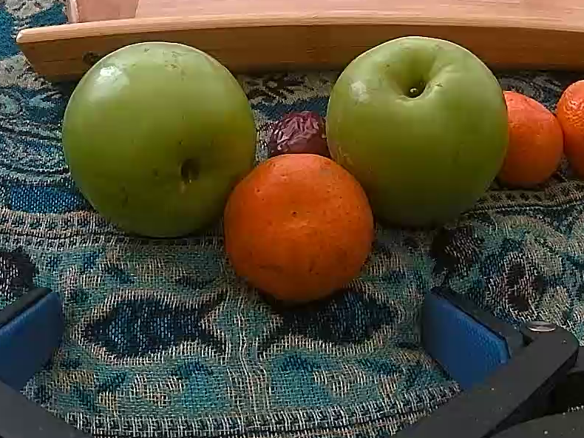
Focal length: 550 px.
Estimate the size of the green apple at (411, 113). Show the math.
Actual size ≈ 5.4 cm
Endpoints: (366, 52), (475, 200)
Apparent size = √((475 - 366)² + (200 - 52)²) = 184 px
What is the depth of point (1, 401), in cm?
7.0
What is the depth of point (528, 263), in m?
0.154
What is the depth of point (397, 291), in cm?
15.0
